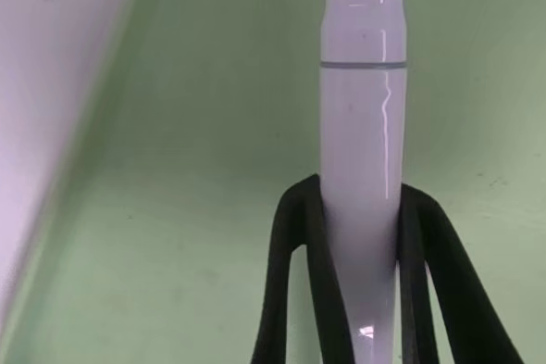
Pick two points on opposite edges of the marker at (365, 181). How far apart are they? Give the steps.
Real size ≈ 1.9 cm
Edge pixels: (320, 181), (401, 181)
Size in the image = 401 - 320 = 81 px
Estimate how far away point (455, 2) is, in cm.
14.2
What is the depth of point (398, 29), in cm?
12.9
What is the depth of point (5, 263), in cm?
16.3
